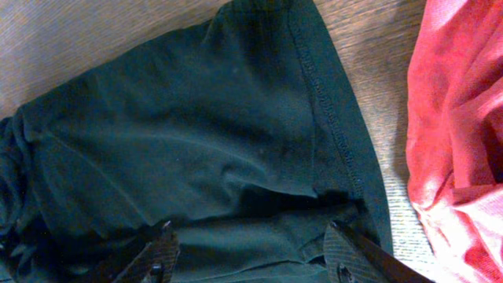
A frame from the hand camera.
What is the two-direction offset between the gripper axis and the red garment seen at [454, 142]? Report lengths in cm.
8.4 right, 2.8 up
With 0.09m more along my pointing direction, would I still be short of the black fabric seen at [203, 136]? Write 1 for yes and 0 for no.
1
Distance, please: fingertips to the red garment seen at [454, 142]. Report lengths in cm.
9.1
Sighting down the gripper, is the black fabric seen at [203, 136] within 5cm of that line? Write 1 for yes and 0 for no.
1
